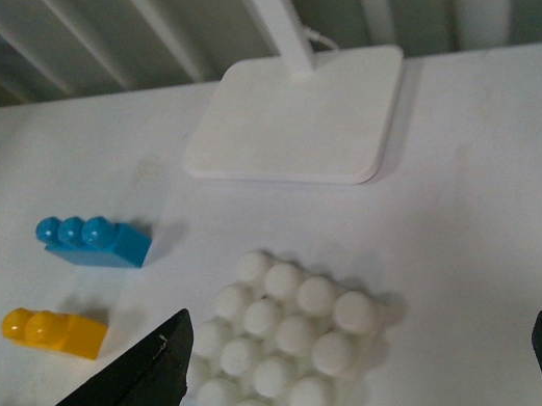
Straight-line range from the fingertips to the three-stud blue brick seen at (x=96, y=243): 37 cm.
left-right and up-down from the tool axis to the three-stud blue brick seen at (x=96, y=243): Left: 22 cm / down: 14 cm.
